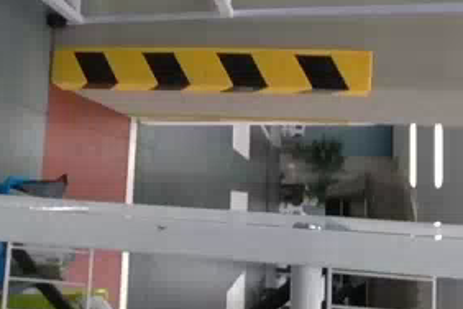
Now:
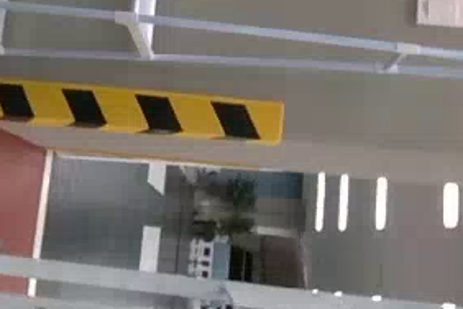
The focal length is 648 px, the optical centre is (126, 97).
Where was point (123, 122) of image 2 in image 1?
[207, 82]
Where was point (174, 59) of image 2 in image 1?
[254, 15]
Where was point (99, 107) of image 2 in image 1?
[181, 69]
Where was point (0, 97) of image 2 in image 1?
[83, 66]
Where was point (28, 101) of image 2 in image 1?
[111, 67]
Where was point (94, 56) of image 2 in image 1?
[173, 18]
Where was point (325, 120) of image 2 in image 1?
[418, 66]
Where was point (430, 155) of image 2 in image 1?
out of view
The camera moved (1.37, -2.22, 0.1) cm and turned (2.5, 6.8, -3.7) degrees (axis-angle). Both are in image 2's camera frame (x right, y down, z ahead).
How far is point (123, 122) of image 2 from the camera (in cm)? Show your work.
Same point in image 1: (207, 82)
Lens distortion: small
Corrected for the turn = (207, 82) rotated by (-2.5, -6.8, 3.7) degrees = (130, 113)
Shift in y = 113 - 122 = -9 px, too small to triangulate
Depth: about 155.4 cm
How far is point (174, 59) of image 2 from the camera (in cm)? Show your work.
Same point in image 1: (254, 15)
Lens distortion: small
Corrected for the turn = (254, 15) rotated by (-2.5, -6.8, 3.7) degrees = (179, 50)
Shift in y = 50 - 59 = -9 px, too small to triangulate
Depth: about 150.2 cm
